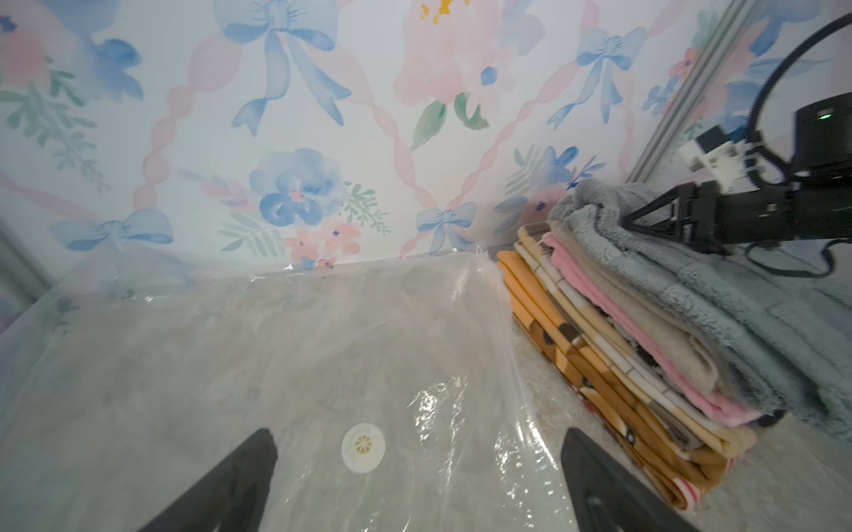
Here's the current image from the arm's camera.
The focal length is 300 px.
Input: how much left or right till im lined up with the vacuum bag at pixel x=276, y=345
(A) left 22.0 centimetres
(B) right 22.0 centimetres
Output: (A) left 22.0 centimetres
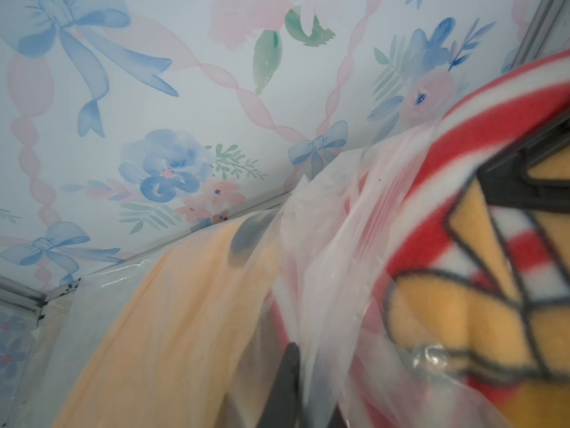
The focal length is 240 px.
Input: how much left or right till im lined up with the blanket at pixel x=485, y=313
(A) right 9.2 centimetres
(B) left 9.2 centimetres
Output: (A) right 9.2 centimetres
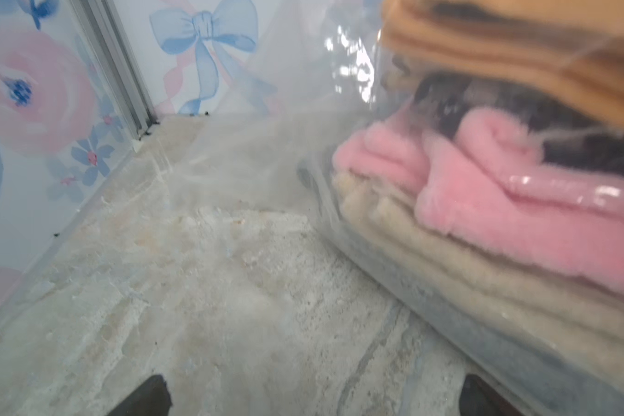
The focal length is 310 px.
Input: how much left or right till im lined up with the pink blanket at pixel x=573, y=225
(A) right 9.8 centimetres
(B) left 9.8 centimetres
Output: (A) right 9.8 centimetres
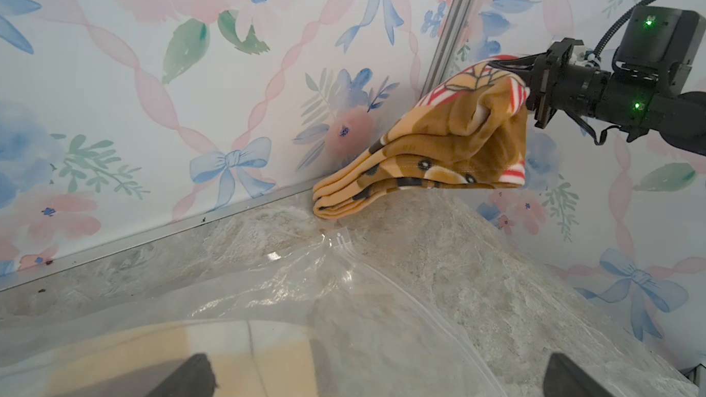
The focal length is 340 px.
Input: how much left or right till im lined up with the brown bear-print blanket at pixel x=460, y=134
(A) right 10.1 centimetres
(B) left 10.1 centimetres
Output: (A) right 10.1 centimetres
